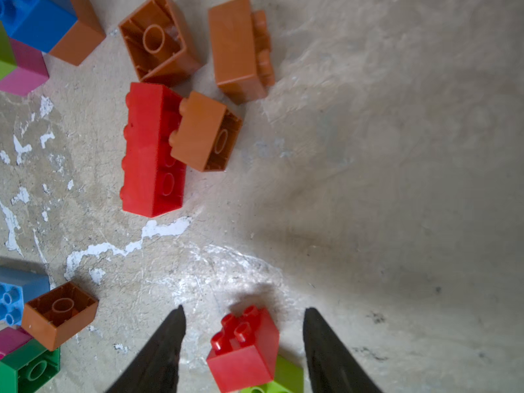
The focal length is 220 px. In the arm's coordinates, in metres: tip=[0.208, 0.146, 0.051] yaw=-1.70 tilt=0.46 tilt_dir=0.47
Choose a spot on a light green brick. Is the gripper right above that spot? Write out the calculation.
Light green brick: pixel (287, 374)
Spot straight below the gripper: (262, 275)
Offset right in the image ≈ 0.018 m
Offset up in the image ≈ -0.052 m
Image right, in the arm's axes = (cos(yaw), sin(yaw)) = (cos(-1.70), sin(-1.70)) = (-0.129, -0.992)
Image up, in the arm's axes = (-sin(yaw), cos(yaw)) = (0.992, -0.129)
Move = offset right * image right + offset up * image up = 0.018 * (-0.129, -0.992) + (-0.052) * (0.992, -0.129) = (-0.054, -0.011) m
Target = tip + move = (0.208, 0.146) + (-0.054, -0.011) = (0.154, 0.135) m
Distance to move = sqrt((-0.054)^2 + (-0.011)^2) = 0.055 m
Lined up (within 0.02 m)? 0.055 >= 0.02, so no
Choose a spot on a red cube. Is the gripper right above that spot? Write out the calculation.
Red cube: pixel (243, 350)
Spot straight below the gripper: (262, 275)
Offset right in the image ≈ -0.003 m
Offset up in the image ≈ -0.025 m
Image right, in the arm's axes = (cos(yaw), sin(yaw)) = (cos(-1.70), sin(-1.70)) = (-0.129, -0.992)
Image up, in the arm's axes = (-sin(yaw), cos(yaw)) = (0.992, -0.129)
Move = offset right * image right + offset up * image up = -0.003 * (-0.129, -0.992) + (-0.025) * (0.992, -0.129) = (-0.024, 0.006) m
Target = tip + move = (0.208, 0.146) + (-0.024, 0.006) = (0.184, 0.152) m
Distance to move = sqrt((-0.024)^2 + 0.006^2) = 0.025 m
Lined up (within 0.02 m)? 0.025 >= 0.02, so no
